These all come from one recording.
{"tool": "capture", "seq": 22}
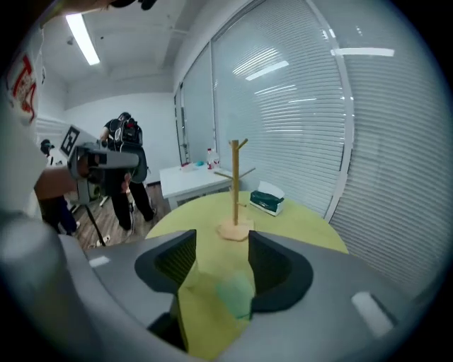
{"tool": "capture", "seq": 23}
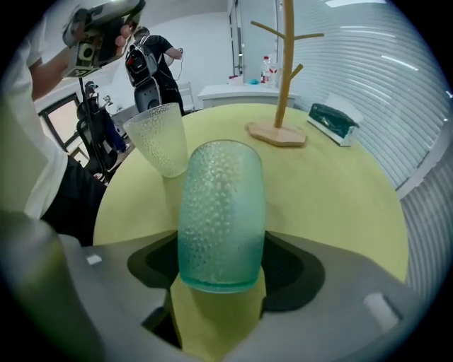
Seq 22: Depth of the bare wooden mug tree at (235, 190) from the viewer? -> About 36.2 cm.
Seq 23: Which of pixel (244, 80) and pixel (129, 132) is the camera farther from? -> Pixel (244, 80).
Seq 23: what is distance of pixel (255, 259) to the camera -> About 6.2 cm.
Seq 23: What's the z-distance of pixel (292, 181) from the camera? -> About 14.9 cm.
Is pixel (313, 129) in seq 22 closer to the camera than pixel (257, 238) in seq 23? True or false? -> False.
